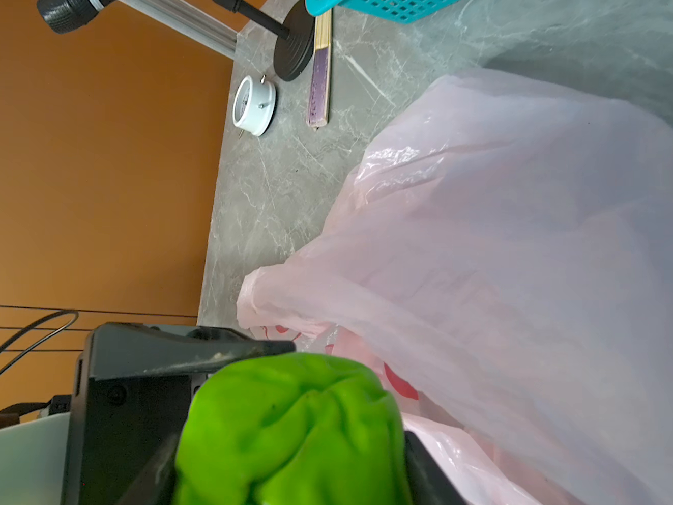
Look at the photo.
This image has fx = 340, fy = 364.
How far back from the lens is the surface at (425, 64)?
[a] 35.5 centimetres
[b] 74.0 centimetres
a
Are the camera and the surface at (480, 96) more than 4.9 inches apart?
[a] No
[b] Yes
b
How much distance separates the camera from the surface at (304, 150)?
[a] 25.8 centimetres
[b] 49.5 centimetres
b
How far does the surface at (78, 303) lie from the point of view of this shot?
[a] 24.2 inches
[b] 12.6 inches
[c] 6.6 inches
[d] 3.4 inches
a
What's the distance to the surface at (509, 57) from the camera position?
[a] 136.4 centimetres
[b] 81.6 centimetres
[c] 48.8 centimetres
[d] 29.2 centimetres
d
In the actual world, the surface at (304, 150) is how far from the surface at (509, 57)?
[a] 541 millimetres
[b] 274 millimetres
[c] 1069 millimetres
b
